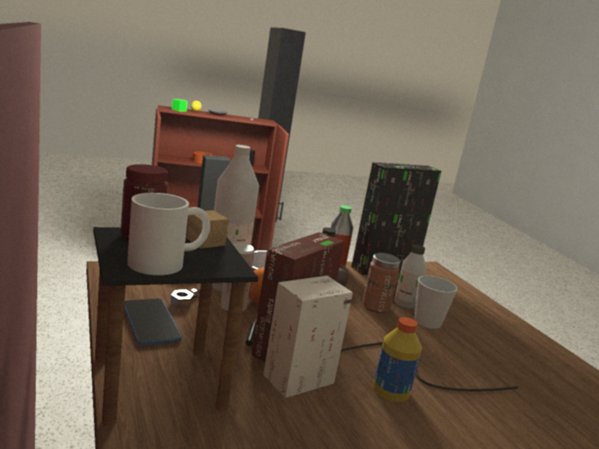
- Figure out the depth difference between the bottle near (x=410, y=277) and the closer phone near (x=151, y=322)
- 23.8 cm.
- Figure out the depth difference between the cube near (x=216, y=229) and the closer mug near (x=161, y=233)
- 13.0 cm.
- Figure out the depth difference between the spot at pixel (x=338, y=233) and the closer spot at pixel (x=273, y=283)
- 47.5 cm.
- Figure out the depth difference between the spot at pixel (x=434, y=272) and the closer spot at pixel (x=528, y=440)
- 65.2 cm.
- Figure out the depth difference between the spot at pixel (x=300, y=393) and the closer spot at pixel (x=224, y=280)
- 15.3 cm.
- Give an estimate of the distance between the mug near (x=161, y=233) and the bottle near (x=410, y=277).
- 70.5 cm.
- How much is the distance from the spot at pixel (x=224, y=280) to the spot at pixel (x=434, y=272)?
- 91.8 cm.
